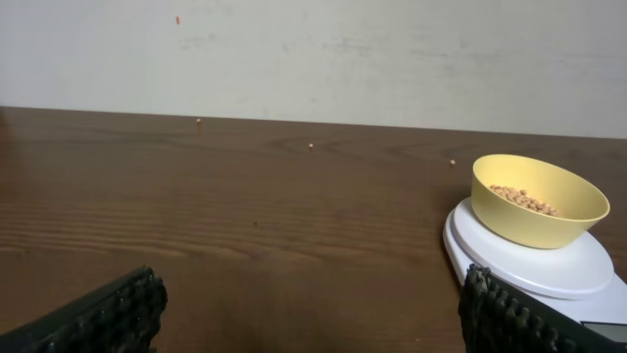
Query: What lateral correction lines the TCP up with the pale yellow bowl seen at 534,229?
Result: right 7.7 inches
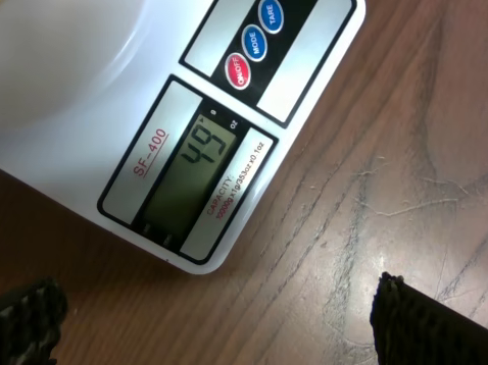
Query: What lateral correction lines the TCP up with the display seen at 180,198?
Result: left 0.7 inches
